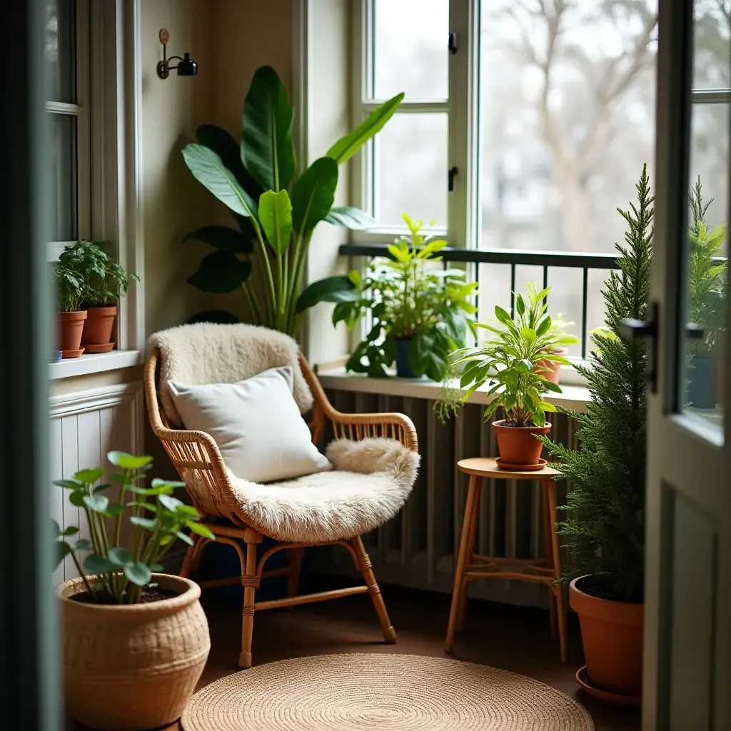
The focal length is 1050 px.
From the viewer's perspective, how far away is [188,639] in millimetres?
2666

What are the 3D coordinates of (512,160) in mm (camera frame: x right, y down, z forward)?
(533, -743, 3795)

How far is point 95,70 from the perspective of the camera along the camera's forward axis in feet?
11.4

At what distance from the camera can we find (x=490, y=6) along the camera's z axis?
374cm

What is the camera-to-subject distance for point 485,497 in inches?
147

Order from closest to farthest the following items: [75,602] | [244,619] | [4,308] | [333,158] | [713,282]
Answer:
1. [4,308]
2. [713,282]
3. [75,602]
4. [244,619]
5. [333,158]

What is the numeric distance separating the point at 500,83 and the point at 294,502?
171 cm

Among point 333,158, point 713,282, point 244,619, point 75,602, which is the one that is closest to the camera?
point 713,282

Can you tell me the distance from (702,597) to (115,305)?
7.55ft

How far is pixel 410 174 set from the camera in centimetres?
400

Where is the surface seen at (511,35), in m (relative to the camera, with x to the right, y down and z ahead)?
(0.52, -1.17, 3.72)

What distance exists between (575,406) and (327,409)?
87cm

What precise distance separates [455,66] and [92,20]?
4.17ft

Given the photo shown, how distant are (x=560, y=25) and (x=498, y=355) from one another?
1179mm

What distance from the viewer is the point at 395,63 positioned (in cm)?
397

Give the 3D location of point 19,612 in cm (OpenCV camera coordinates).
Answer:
(-47, 34, 144)

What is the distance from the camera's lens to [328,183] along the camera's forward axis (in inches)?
144

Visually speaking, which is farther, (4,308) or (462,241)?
(462,241)

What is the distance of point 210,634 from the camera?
3.42m

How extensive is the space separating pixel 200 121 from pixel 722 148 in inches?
96.4

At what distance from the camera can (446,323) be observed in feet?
12.2

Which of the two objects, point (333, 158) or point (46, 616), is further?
point (333, 158)

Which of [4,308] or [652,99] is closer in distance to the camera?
[4,308]
